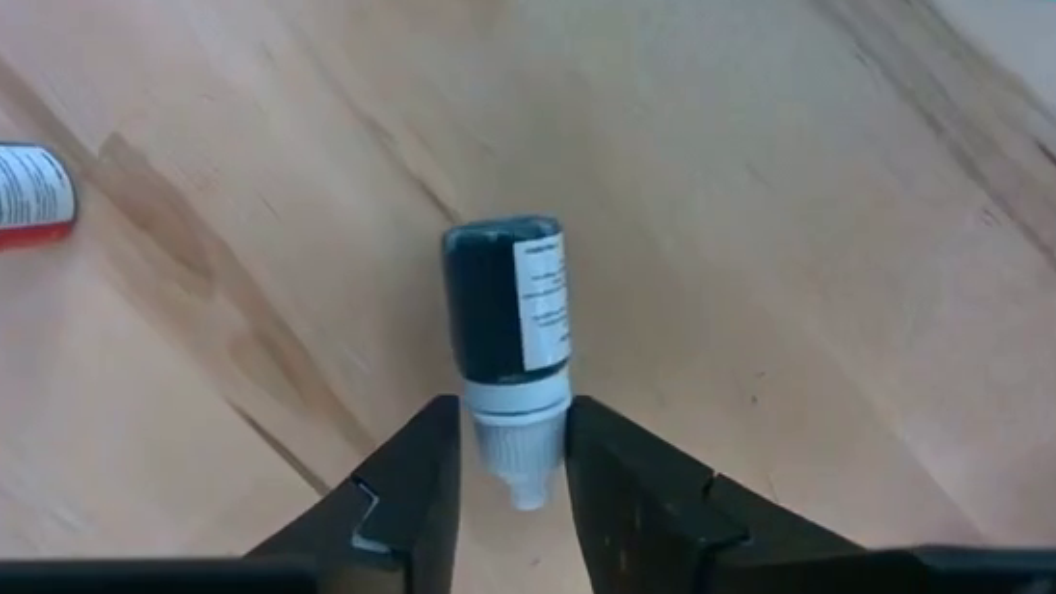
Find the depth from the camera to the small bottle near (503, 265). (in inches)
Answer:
It's 3.6 in away.
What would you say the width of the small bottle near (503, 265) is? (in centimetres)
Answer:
It measures about 1.7 cm.
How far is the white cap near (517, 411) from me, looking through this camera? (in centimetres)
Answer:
It's 10.0 cm away.
